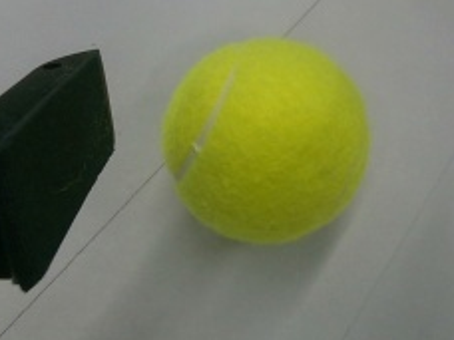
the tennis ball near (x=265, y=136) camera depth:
11.3 cm.
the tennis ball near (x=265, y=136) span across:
6.1 cm.
